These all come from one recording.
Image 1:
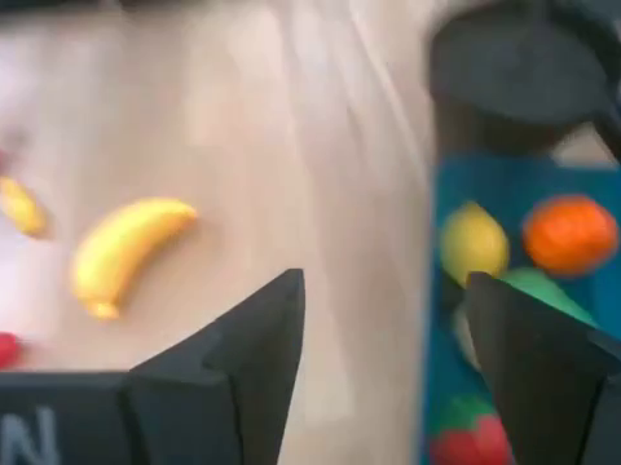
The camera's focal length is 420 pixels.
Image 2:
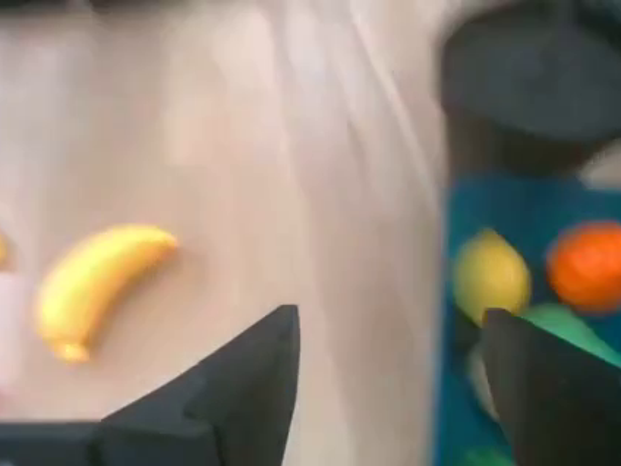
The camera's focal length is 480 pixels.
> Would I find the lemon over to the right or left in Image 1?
right
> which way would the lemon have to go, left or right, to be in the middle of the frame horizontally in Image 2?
left
